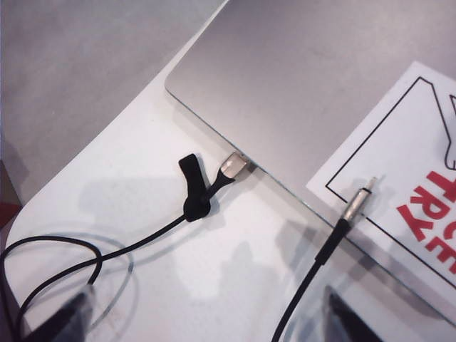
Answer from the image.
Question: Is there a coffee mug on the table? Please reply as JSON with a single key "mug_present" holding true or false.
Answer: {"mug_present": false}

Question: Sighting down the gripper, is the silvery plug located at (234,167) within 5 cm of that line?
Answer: Yes

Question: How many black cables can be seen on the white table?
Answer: Two cables

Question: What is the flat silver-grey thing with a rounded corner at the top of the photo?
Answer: A closed laptop, by the look of it

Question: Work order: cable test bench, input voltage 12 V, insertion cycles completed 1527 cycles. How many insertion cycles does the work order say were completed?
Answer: The work order says 1527 insertion cycles were completed.

